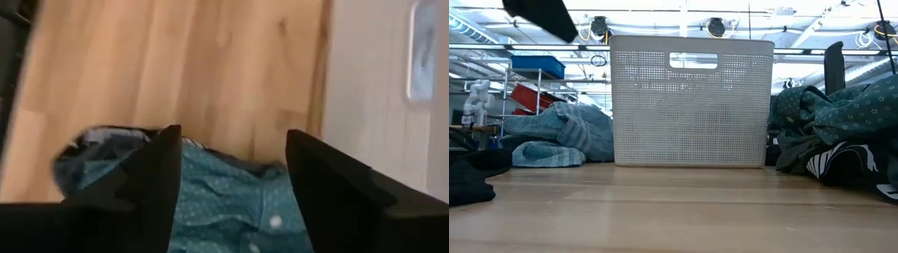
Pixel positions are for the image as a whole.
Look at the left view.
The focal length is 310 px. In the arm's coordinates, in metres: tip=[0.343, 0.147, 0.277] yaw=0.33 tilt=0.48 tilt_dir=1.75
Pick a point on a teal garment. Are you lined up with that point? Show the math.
Teal garment: pixel (225, 201)
Spot straight below the gripper: (198, 126)
Gap right in the image ≈ 0.024 m
Gap up in the image ≈ -0.072 m
Image right, in the arm's axes = (cos(yaw), sin(yaw)) = (cos(0.33), sin(0.33)) = (0.946, 0.324)
Image up, in the arm's axes = (-sin(yaw), cos(yaw)) = (-0.324, 0.946)
Move = gap right × image right + gap up × image up = 0.024 × (0.946, 0.324) + (-0.072) × (-0.324, 0.946) = (0.046, -0.060) m
New position = tip + move = (0.343, 0.147) + (0.046, -0.060) = (0.389, 0.087) m
Length of the move = √(0.046² + (-0.060)²) = 0.076 m
Lined up (within 0.02 m)? 0.076 ≥ 0.02, so no
